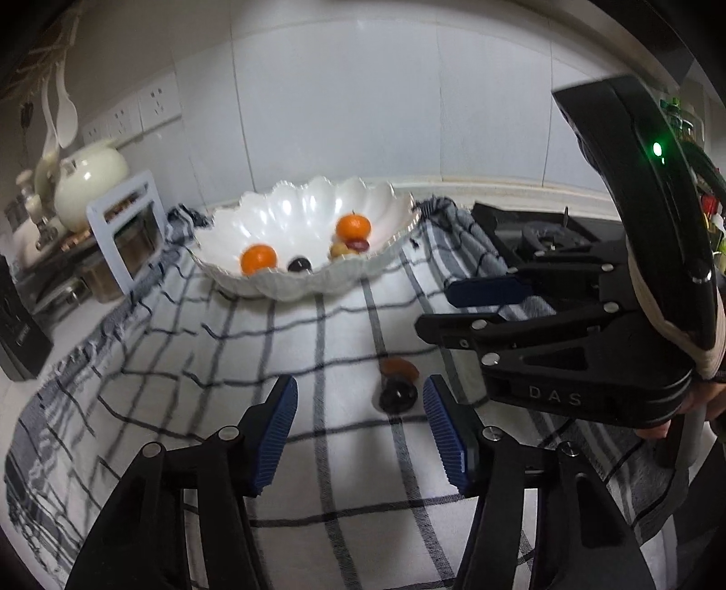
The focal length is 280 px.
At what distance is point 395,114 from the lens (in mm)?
385

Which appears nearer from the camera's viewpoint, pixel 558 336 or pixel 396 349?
pixel 558 336

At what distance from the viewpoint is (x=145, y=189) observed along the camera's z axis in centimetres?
34.9

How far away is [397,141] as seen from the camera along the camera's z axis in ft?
1.375

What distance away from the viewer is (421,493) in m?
0.148

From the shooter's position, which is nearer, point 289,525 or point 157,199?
point 289,525

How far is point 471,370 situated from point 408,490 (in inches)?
4.40

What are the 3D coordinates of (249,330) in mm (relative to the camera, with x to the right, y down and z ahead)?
(-113, 23, 271)

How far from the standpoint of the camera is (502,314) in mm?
244

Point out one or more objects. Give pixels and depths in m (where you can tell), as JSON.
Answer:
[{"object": "cream pot", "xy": [89, 179]}, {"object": "white scalloped bowl", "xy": [399, 226]}, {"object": "dark round fruit", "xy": [398, 396], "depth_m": 0.186}, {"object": "checked cloth", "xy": [226, 363], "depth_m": 0.238}, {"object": "small orange-brown fruit", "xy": [399, 369], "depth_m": 0.212}]

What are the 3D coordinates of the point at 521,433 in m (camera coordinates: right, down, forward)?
(0.119, 0.092, 0.166)

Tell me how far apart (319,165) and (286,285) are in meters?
0.299

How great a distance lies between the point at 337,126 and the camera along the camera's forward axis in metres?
0.392

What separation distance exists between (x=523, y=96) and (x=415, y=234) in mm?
383

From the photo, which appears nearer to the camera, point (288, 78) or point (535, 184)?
point (288, 78)

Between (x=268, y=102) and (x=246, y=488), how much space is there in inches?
19.38

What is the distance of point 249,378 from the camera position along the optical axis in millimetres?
226

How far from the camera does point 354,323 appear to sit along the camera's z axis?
0.887 ft
